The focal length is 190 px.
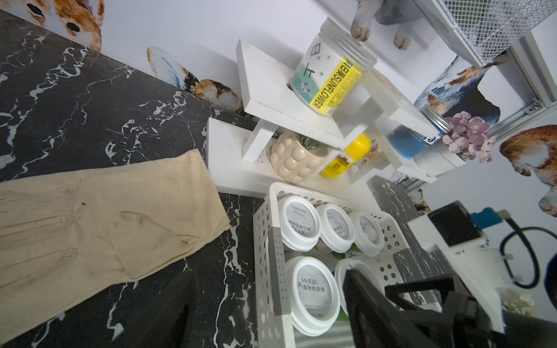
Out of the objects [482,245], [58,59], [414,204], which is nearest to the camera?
[482,245]

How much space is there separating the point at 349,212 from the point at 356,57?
0.713 feet

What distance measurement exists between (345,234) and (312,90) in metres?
0.190

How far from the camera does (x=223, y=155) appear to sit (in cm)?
34.0

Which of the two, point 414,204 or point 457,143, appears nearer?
point 457,143

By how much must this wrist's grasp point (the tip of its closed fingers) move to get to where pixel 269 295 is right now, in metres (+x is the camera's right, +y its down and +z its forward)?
(-0.005, 0.078, 0.117)

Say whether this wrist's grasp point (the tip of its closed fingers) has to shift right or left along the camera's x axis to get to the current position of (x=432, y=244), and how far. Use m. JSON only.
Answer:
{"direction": "right", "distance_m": 0.158}

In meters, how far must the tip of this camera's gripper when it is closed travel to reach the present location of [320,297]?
0.164

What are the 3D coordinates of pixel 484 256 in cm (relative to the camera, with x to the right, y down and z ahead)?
(19.0, 7.2, 17.5)

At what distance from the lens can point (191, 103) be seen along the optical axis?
1.298 ft

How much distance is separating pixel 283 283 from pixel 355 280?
0.493 ft

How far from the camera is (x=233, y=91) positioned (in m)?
0.441

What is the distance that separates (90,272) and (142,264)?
0.039 meters

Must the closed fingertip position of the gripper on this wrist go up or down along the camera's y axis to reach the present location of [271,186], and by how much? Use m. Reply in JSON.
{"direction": "up", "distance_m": 0.030}

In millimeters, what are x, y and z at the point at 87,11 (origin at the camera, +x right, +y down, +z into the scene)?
(-311, -249, 325)

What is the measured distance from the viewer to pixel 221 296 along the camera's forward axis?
22.7cm

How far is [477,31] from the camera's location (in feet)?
0.929

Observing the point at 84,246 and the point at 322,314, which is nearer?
the point at 84,246

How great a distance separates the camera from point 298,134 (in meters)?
0.337

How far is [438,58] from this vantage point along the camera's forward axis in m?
0.447

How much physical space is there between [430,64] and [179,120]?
56.6cm

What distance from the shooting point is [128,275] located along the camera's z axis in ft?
0.609

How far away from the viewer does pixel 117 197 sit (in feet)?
0.711

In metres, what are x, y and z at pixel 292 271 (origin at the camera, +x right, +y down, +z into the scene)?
(0.022, 0.107, 0.221)

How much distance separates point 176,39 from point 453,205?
0.476 metres

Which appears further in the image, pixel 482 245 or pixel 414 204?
pixel 414 204

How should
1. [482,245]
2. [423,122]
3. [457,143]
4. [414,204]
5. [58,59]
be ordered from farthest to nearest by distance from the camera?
[414,204] → [457,143] → [58,59] → [423,122] → [482,245]
